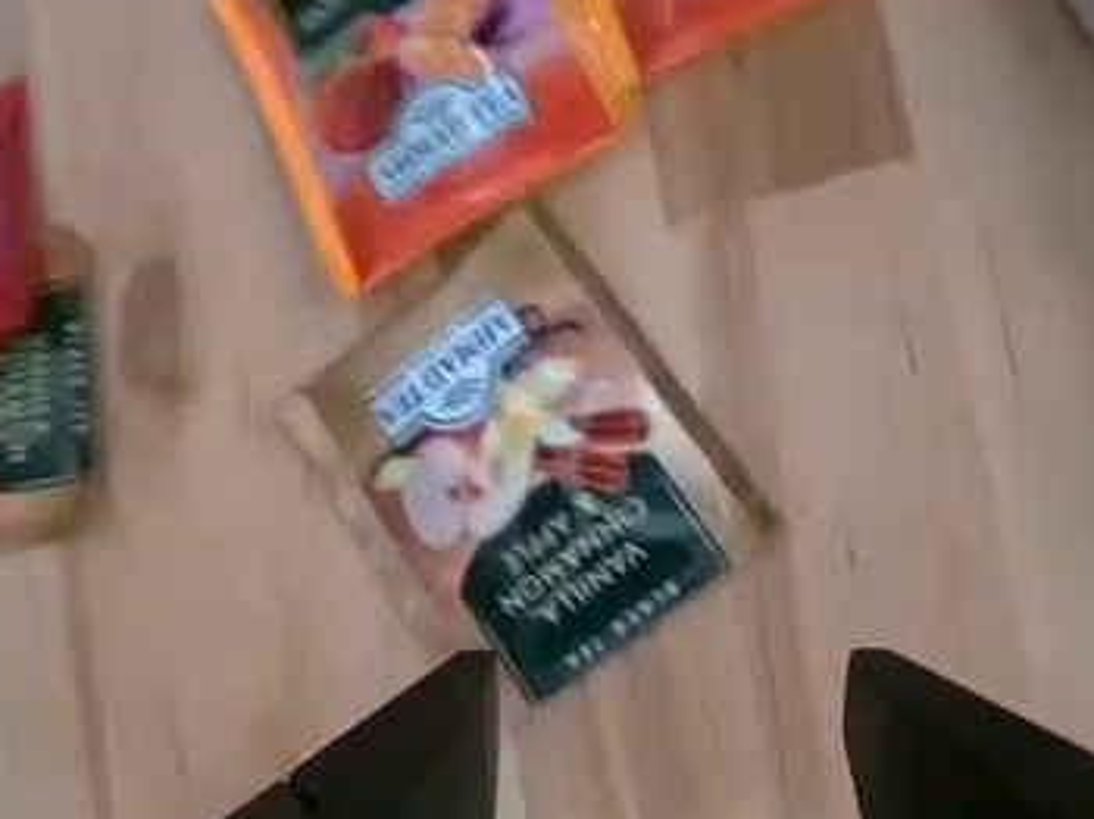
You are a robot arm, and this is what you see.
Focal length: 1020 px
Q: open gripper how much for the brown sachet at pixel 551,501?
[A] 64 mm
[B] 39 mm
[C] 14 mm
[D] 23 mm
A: [A] 64 mm
